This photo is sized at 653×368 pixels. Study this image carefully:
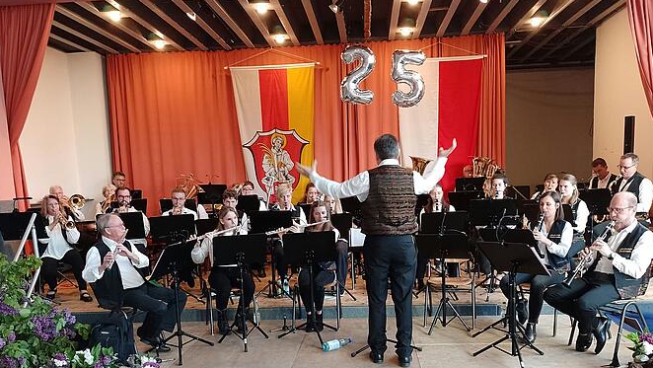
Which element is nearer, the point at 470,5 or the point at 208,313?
the point at 208,313

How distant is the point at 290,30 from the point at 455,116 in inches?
128

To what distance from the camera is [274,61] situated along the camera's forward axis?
8.75m

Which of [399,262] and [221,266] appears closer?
[399,262]

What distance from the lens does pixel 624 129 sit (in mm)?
7342

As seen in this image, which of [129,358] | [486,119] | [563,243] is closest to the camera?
[129,358]

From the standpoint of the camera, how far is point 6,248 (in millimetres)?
5592

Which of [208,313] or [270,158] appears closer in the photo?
[208,313]

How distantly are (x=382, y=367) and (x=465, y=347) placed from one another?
828 mm

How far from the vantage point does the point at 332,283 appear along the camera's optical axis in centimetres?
485

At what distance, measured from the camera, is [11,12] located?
18.6 feet

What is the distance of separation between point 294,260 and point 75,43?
6591mm

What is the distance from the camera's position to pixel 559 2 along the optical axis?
6.86 metres

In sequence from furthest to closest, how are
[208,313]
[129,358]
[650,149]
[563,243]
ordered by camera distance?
[650,149], [208,313], [563,243], [129,358]

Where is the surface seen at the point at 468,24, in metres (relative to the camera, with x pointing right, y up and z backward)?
(2.37, 2.67, -7.61)

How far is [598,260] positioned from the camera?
150 inches

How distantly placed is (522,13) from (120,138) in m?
7.68

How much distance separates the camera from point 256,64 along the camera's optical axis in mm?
8787

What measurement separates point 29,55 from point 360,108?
5.27 meters

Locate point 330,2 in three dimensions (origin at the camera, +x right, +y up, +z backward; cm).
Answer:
(7, 276, -693)

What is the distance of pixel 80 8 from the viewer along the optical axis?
6507 mm

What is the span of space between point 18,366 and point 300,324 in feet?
7.94

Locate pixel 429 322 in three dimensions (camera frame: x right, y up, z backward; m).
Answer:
(1.04, -1.39, -4.52)
